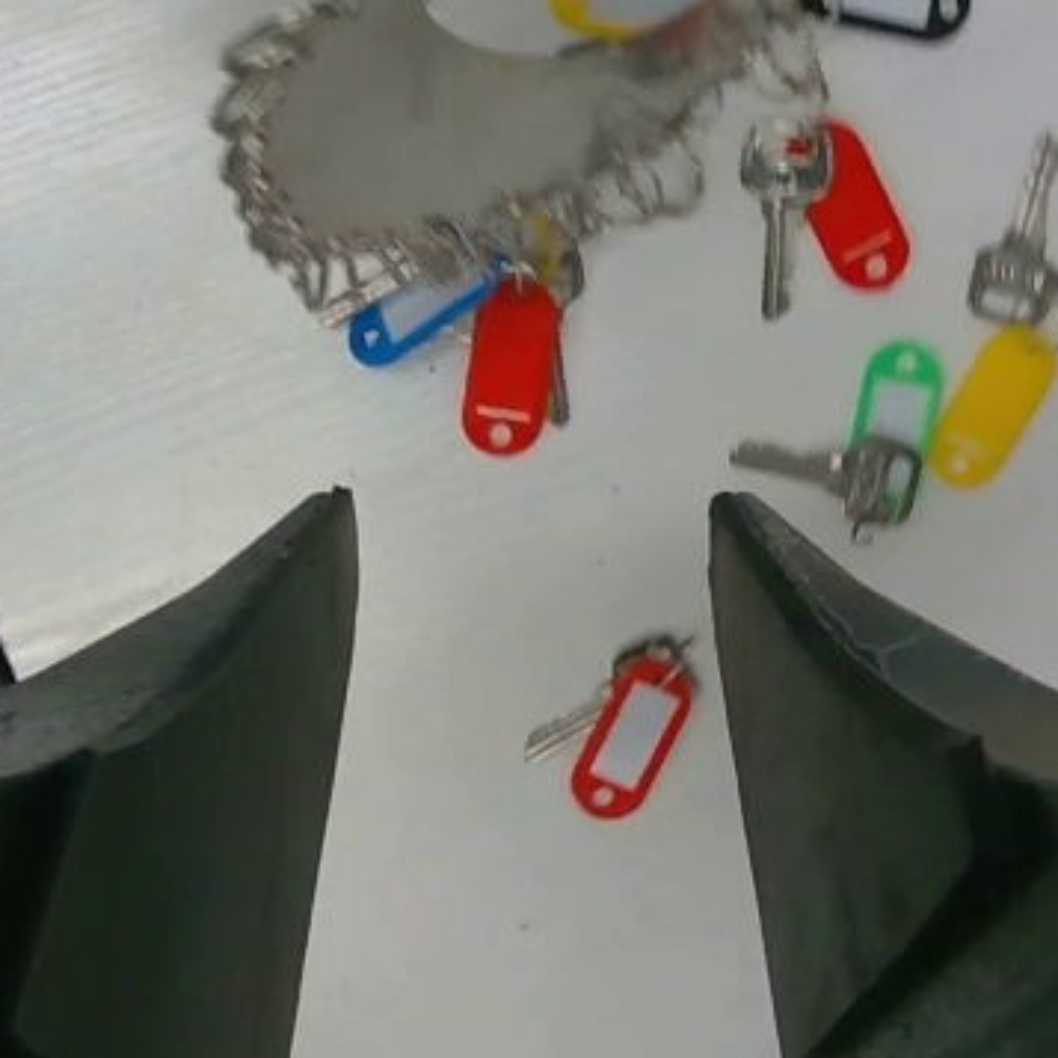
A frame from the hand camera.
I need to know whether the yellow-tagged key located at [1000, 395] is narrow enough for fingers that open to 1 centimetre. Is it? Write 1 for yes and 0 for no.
0

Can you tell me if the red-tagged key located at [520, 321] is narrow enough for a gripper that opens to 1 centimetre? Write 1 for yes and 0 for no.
0

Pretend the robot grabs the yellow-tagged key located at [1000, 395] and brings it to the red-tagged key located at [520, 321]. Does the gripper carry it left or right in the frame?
left

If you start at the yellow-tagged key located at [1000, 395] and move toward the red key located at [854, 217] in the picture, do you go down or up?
up

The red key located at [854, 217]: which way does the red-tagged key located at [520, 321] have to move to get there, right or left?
right

